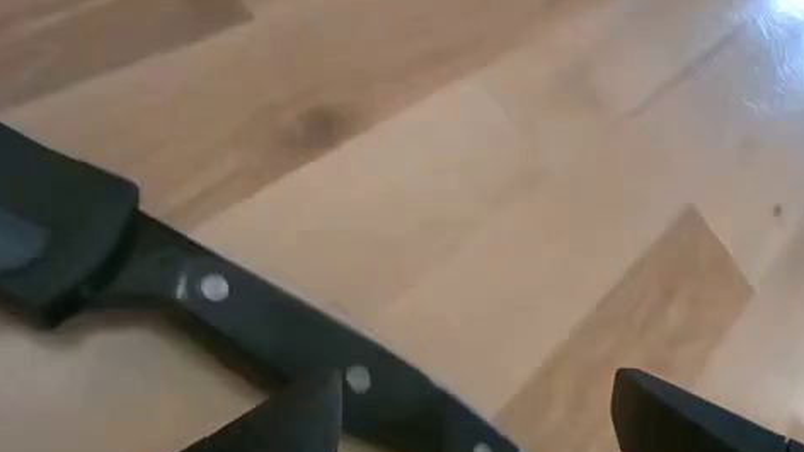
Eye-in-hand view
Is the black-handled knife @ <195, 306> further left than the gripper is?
yes

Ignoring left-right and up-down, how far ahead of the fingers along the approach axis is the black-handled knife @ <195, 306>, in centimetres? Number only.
1.3

